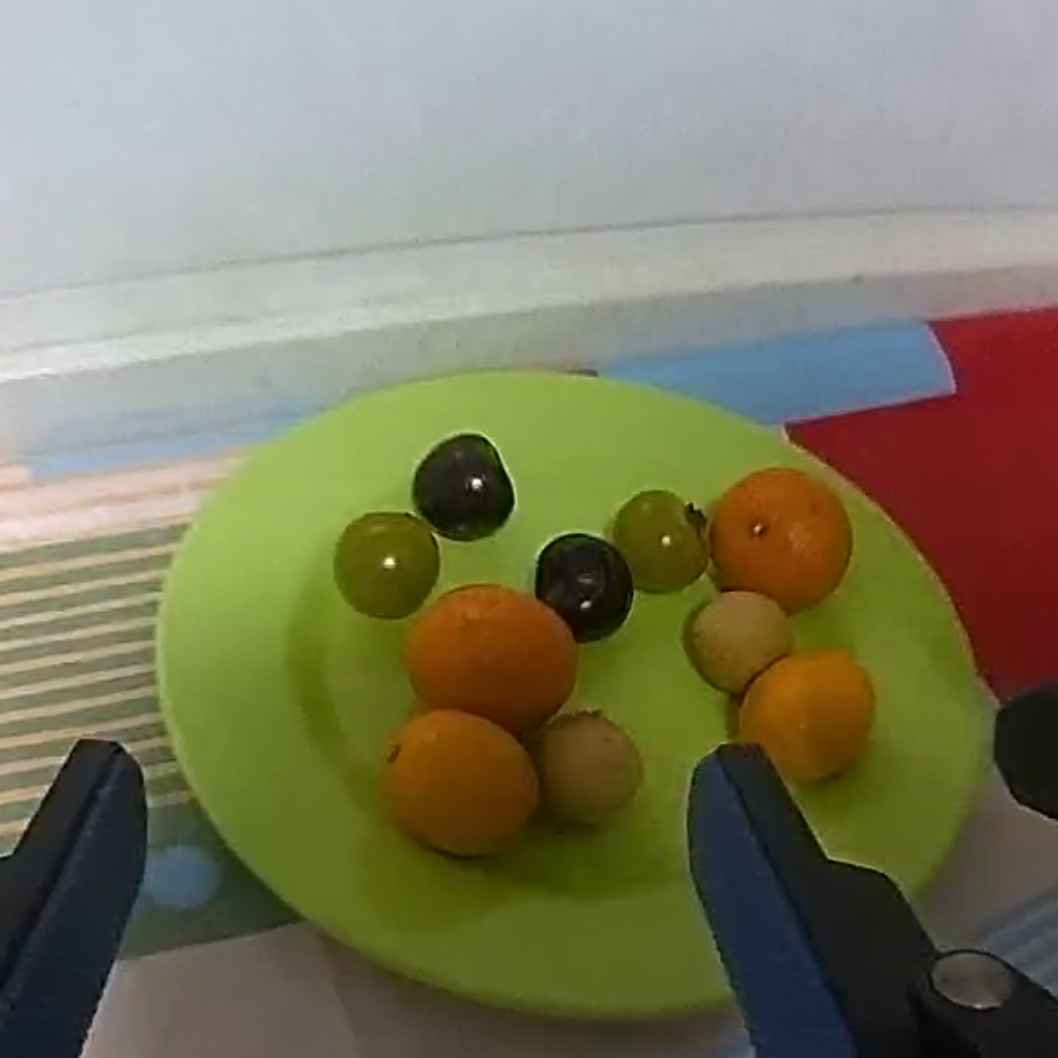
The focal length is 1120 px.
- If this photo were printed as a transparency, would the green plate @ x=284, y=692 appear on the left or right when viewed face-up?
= left
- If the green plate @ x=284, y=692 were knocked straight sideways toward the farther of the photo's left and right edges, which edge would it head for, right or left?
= right
